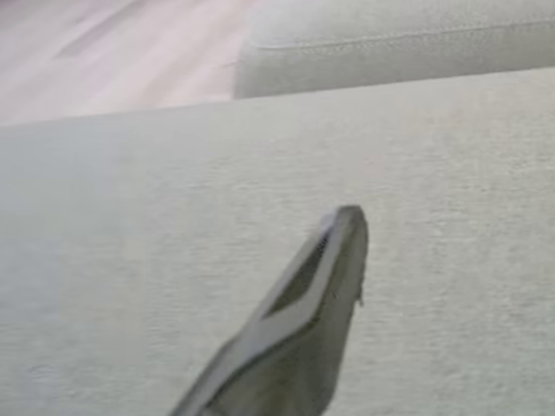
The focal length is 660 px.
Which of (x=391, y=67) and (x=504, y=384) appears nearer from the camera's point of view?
(x=504, y=384)

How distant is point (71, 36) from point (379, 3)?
1.635 metres

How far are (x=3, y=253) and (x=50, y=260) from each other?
3.2 cm

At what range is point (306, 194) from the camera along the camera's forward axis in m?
0.320

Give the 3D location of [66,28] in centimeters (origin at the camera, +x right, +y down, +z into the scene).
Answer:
(-59.7, -53.2, 218.1)

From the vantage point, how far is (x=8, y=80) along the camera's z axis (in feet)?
6.284

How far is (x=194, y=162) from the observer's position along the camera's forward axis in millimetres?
384

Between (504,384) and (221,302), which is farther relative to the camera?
(221,302)

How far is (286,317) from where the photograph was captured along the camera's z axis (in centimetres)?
8.8

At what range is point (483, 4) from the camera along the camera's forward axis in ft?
1.852

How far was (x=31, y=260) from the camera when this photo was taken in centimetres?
34.8

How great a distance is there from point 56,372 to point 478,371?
6.10 inches

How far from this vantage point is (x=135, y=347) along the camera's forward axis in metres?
0.272

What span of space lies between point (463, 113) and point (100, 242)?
0.188 metres

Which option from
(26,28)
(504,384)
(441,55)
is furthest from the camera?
(26,28)

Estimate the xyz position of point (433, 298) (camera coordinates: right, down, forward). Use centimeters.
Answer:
(5.5, 3.3, 23.6)

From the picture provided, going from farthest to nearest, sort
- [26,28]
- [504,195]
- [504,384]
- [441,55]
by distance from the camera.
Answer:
[26,28] > [441,55] > [504,195] > [504,384]

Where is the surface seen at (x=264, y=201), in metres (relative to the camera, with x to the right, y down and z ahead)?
(-0.005, -0.003, 0.325)

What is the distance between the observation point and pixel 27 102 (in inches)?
67.90

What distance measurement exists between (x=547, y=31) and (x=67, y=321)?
0.431 metres

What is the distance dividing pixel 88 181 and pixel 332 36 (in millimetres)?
303

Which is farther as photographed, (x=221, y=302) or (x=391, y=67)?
(x=391, y=67)

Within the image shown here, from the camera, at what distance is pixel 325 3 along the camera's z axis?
2.160 ft
